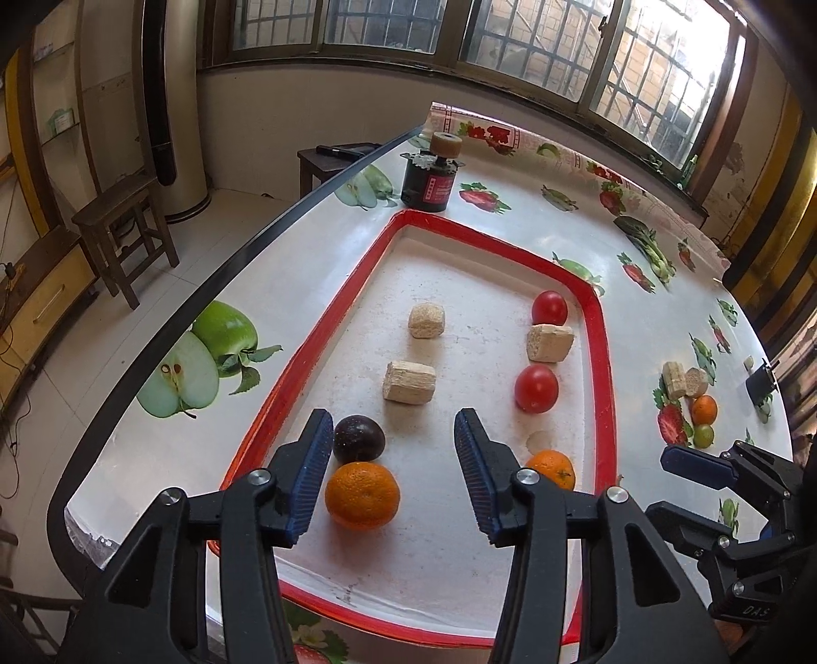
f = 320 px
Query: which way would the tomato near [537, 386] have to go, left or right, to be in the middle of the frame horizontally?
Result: Left.
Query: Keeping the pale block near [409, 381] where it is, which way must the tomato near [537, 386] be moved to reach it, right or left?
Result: Left.
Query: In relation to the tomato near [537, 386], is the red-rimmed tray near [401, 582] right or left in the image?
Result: Left.
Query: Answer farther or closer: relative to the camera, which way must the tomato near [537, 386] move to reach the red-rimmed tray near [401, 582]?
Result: Closer.
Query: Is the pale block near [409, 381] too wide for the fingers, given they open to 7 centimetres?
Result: No.
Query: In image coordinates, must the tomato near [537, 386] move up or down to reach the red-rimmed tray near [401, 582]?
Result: Down.
